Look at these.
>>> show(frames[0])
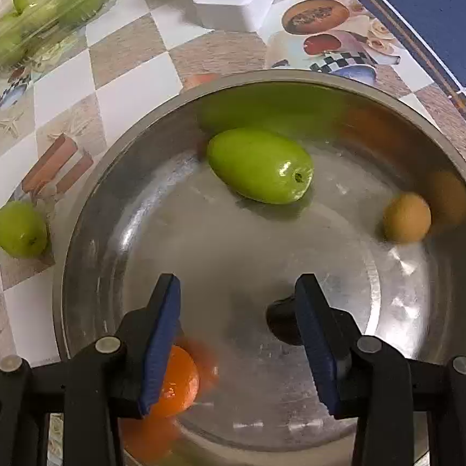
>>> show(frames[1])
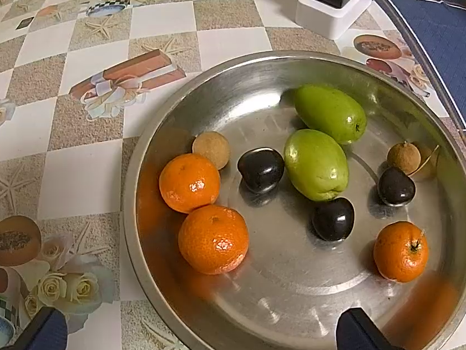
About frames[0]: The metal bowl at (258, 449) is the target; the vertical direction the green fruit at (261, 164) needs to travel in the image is down.
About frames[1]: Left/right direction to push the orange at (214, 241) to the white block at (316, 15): right.
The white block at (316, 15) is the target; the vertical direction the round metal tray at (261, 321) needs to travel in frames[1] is up.
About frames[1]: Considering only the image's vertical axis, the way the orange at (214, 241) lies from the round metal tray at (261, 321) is up.
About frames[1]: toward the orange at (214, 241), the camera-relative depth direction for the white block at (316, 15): closer
